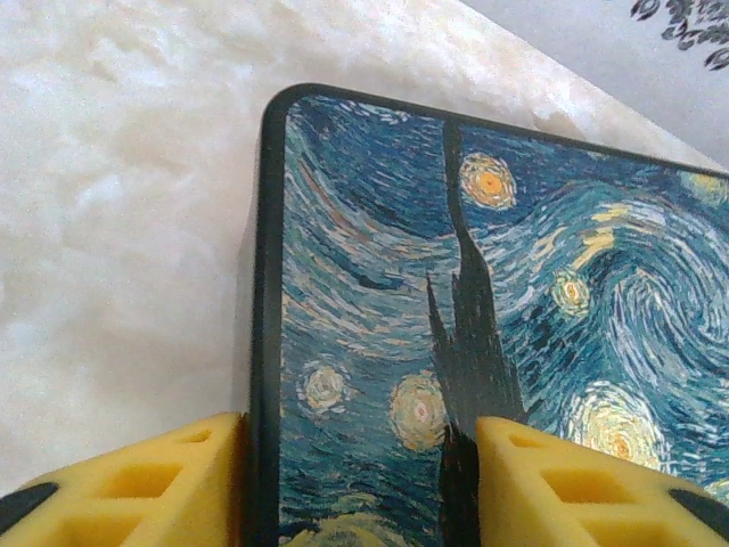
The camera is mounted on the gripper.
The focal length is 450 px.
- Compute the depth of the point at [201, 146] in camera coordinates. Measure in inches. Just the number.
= 7.5
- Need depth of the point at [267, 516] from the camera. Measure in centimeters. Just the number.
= 8.0
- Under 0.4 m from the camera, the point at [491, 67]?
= yes
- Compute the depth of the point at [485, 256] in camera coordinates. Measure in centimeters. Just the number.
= 11.2
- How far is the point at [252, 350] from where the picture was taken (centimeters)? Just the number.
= 9.0
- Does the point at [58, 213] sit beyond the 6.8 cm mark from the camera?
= yes
